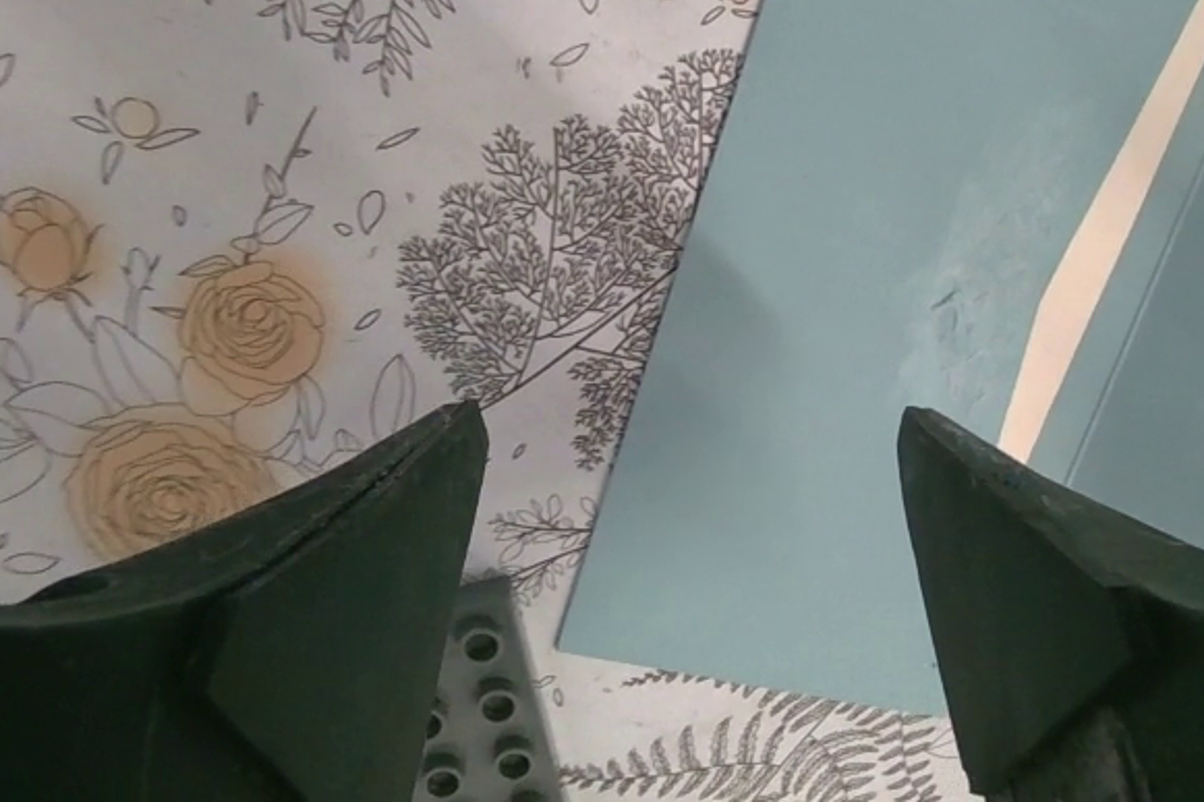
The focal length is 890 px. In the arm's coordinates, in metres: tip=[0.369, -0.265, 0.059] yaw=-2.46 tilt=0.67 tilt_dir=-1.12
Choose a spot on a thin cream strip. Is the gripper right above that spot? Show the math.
Thin cream strip: at (1140, 160)
Going straight down, the gripper lands at: (649, 357)
Gap right in the picture ~ 0.112 m
Gap up in the picture ~ 0.042 m
Picture right, in the arm's axes = (cos(yaw), sin(yaw)) = (cos(-2.46), sin(-2.46)) = (-0.777, -0.630)
Picture up, in the arm's axes = (-sin(yaw), cos(yaw)) = (0.630, -0.777)
Move = gap right * picture right + gap up * picture up = 0.112 * (-0.777, -0.630) + 0.042 * (0.630, -0.777) = (-0.061, -0.103) m
Goal = tip + move = (0.369, -0.265) + (-0.061, -0.103) = (0.308, -0.368) m
Length of the move = sqrt((-0.061)**2 + (-0.103)**2) = 0.120 m
Lined up (within 0.02 m)? 0.120 >= 0.02, so no
